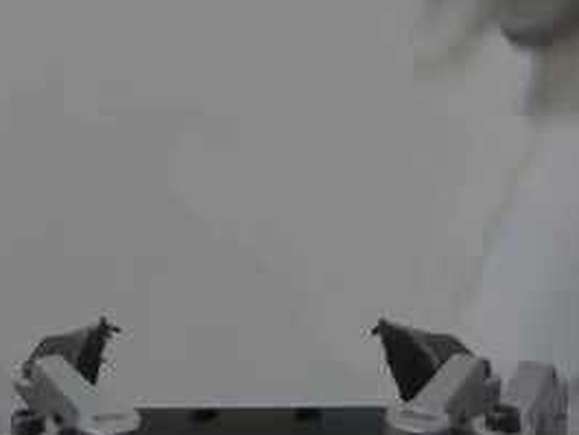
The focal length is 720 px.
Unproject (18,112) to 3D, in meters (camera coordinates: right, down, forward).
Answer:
(-0.236, -0.091, 0.600)

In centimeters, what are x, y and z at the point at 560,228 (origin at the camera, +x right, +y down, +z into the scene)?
(19.4, 0.7, 54.6)

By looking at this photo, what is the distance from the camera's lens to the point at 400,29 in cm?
65.9

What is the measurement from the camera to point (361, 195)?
2.159 ft

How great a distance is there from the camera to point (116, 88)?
615mm

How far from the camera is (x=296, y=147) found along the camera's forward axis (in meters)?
0.65

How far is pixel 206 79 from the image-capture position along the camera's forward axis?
629 mm

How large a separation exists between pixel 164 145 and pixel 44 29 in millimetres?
147

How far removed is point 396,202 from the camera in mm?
664

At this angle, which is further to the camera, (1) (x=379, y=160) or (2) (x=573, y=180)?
(1) (x=379, y=160)

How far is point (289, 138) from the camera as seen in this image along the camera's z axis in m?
0.64

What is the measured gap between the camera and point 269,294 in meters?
0.65

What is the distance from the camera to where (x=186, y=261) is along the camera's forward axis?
0.63 m

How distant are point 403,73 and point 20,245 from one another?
0.37 metres

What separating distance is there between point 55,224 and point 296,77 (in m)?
0.25

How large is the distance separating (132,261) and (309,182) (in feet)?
0.56

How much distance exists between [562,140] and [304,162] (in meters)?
0.21

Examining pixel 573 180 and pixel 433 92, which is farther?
pixel 433 92

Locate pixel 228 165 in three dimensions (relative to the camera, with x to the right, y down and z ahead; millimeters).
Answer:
(-56, -47, 635)

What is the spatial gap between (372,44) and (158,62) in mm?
194

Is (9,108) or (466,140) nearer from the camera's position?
(9,108)
